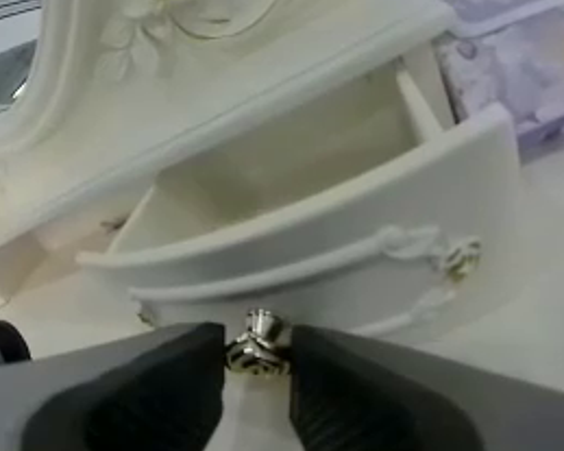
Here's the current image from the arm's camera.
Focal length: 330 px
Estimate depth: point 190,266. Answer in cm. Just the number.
11.5

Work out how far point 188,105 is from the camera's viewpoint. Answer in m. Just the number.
0.273

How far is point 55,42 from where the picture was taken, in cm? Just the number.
22.4

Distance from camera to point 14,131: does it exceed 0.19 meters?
Yep

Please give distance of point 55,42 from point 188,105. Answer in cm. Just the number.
13.8

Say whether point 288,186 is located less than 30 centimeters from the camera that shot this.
Yep

